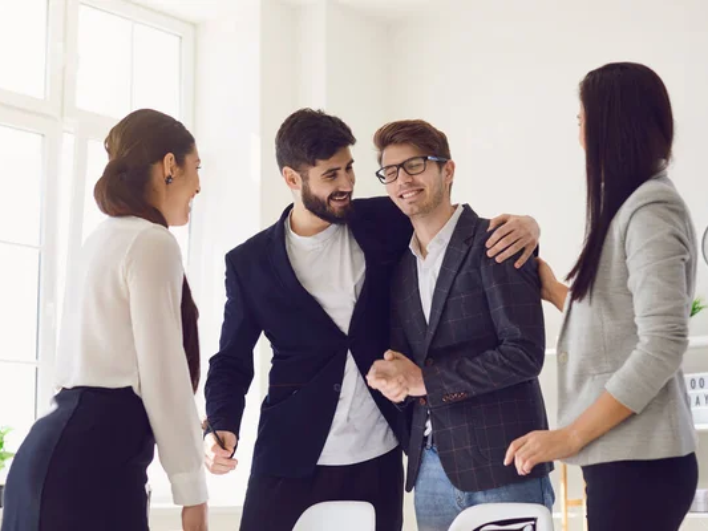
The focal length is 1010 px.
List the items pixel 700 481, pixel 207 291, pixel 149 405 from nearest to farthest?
1. pixel 149 405
2. pixel 700 481
3. pixel 207 291

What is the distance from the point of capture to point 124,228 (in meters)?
1.88

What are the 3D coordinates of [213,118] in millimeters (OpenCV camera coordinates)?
(-757, -789, 5446)

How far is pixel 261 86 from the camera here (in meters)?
5.25

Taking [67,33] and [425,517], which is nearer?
[425,517]

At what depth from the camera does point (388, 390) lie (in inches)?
88.4

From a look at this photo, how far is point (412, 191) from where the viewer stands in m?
2.49

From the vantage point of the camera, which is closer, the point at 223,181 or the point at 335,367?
the point at 335,367

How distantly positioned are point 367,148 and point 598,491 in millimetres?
4036

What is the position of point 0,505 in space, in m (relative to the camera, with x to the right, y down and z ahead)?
(-1.36, 0.92, 3.91)

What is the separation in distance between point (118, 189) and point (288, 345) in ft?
2.56

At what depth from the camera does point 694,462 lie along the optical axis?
1701 millimetres

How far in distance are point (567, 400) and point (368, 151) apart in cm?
387

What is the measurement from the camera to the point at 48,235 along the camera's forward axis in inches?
181

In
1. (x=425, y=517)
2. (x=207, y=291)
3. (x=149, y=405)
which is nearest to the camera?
(x=149, y=405)

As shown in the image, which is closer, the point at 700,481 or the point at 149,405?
the point at 149,405

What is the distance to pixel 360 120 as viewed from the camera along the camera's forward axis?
5625 mm

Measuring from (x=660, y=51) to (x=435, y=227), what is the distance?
2766 mm

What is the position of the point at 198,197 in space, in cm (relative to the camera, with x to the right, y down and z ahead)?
(-83, -37, 542)

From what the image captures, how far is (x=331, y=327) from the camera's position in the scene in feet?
8.27

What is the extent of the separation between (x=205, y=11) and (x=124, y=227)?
381 cm

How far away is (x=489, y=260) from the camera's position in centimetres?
234

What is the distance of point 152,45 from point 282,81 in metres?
0.72
